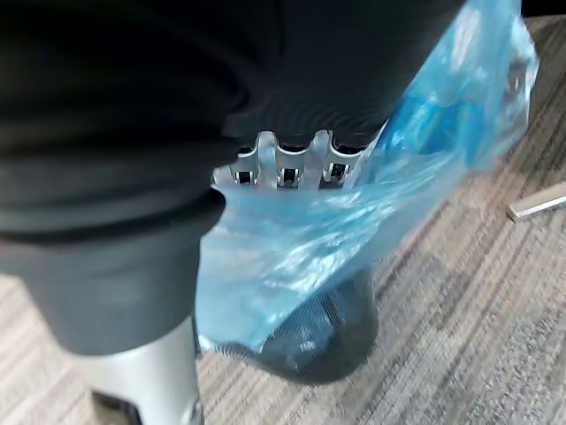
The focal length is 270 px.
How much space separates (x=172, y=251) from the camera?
59mm

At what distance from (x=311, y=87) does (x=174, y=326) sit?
7.0 cm

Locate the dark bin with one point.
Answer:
(323,341)

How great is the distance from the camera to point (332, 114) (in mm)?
79

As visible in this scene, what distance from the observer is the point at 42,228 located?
0.05 m

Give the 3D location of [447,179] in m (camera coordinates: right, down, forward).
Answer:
(0.100, -0.025, 0.156)

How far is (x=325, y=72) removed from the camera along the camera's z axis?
0.07 metres

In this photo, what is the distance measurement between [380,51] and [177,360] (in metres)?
0.09

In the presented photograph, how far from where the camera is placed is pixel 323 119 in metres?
0.08

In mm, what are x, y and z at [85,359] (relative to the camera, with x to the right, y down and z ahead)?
(-44, 32, 61)

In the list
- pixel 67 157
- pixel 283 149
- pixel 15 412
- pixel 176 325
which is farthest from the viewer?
pixel 15 412

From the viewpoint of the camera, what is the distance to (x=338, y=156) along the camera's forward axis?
0.12 m

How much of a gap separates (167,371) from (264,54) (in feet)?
0.25

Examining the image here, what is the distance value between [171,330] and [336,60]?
76mm

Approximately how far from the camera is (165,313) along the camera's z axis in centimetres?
6.3

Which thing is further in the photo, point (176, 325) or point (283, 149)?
point (283, 149)

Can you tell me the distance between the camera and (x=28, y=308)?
621 mm

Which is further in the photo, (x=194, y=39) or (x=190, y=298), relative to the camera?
(x=190, y=298)
